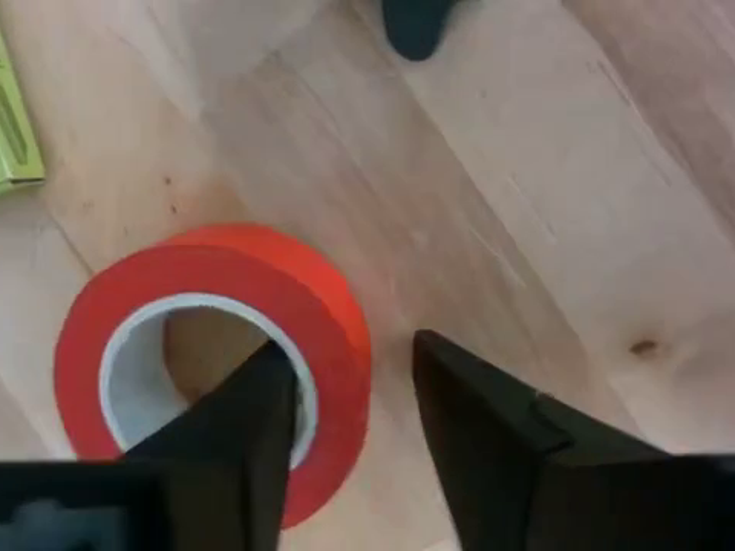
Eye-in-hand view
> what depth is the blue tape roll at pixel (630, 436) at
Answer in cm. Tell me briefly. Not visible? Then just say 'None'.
None
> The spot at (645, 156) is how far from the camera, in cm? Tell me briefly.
Depth: 9.7 centimetres.
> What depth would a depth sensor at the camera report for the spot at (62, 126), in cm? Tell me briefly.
Somewhere near 11.2 centimetres.
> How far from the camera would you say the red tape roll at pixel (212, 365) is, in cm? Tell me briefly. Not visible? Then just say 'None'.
Around 11.7 centimetres.
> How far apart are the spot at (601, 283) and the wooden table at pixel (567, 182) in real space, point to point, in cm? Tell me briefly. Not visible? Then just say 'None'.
That's roughly 2.1 centimetres.
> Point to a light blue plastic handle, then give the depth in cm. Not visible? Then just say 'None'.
None
